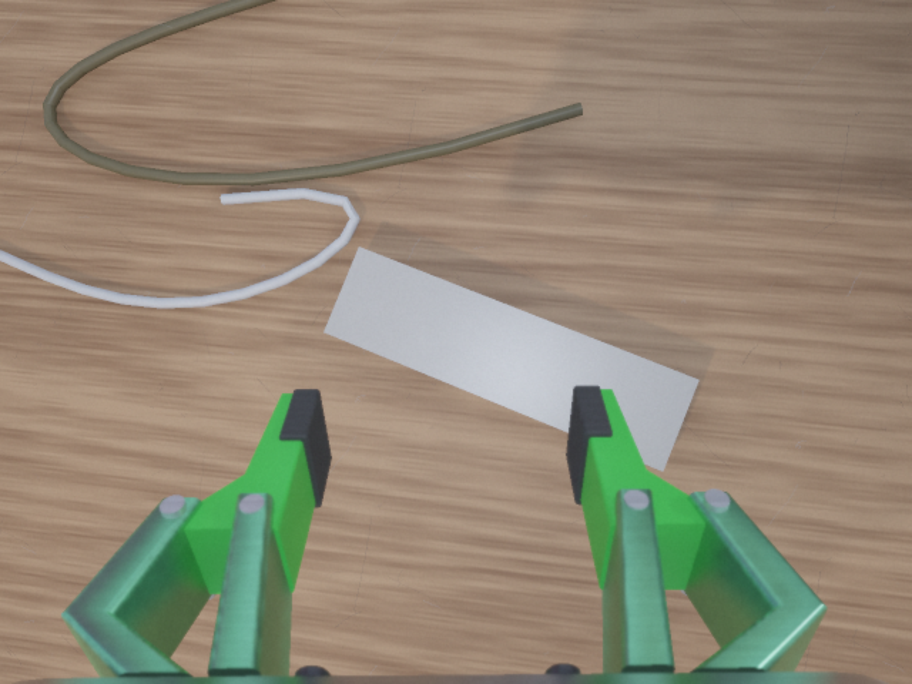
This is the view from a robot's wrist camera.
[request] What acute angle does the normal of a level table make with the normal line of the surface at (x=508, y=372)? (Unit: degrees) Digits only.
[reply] 0
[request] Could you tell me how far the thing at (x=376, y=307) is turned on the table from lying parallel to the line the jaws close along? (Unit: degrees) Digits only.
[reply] 23
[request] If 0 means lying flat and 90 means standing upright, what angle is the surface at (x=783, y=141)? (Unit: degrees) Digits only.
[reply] 0
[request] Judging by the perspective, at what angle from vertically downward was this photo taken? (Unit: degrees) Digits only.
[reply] 7
